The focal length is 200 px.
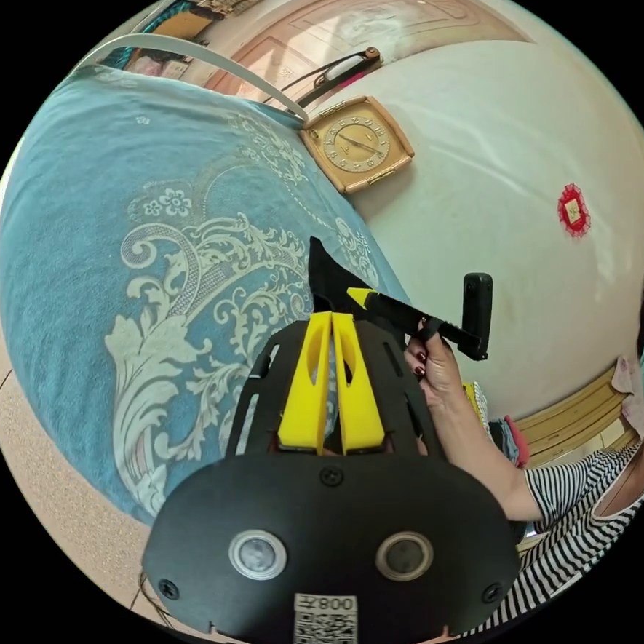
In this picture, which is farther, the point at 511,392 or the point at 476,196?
the point at 511,392

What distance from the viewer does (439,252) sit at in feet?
3.03

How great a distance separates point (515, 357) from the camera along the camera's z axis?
1.02m

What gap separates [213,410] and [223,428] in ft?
0.06

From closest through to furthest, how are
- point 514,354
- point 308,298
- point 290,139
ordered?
point 308,298 < point 290,139 < point 514,354

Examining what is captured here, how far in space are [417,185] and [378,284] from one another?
59.7 cm

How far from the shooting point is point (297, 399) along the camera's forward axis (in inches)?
2.92

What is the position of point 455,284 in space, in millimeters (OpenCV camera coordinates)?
(733, -206, 969)

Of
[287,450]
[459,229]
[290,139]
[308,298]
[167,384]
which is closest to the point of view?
[287,450]

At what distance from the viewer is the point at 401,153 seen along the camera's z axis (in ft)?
2.33

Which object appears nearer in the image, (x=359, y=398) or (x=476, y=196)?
(x=359, y=398)

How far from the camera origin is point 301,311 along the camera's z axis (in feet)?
1.03

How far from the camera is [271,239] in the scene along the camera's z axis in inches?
12.52

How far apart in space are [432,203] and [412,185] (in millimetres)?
130

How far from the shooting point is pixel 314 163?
28.77 inches

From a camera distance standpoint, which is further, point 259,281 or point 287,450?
point 259,281

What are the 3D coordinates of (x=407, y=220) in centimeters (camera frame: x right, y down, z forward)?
(43.1, -51.5, 90.5)

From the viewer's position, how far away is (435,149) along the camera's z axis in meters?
0.67

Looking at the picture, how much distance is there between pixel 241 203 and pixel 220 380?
27.3cm

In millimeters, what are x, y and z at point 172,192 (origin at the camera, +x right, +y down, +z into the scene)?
(-188, -158, 182)

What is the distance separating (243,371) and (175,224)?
0.18 m

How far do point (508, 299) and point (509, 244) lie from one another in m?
0.33

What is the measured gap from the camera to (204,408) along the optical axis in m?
0.15
